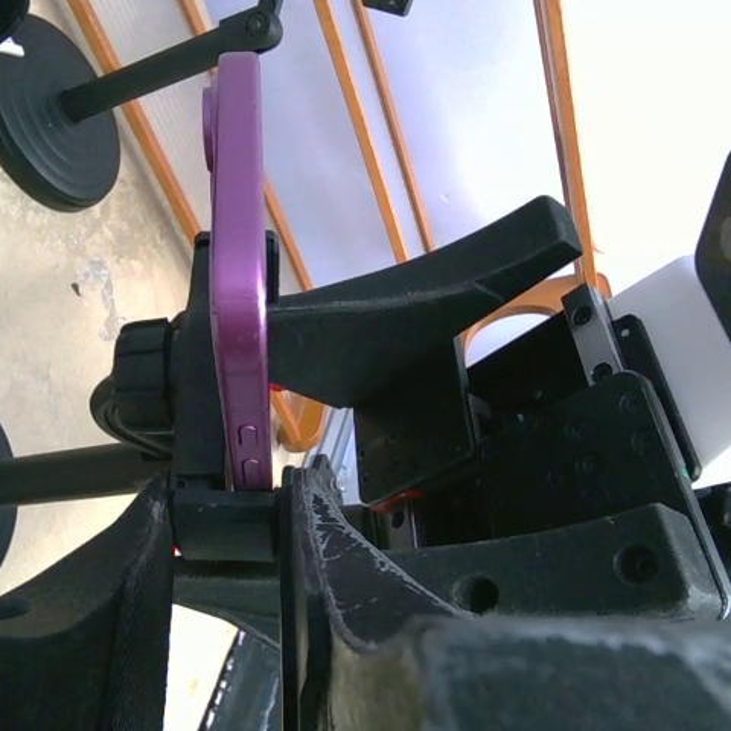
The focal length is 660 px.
In camera coordinates, the purple phone at [233, 130] has a depth of 10.8 centimeters.
Measured end to end, the purple phone at [233, 130] is approximately 8.1 centimeters.
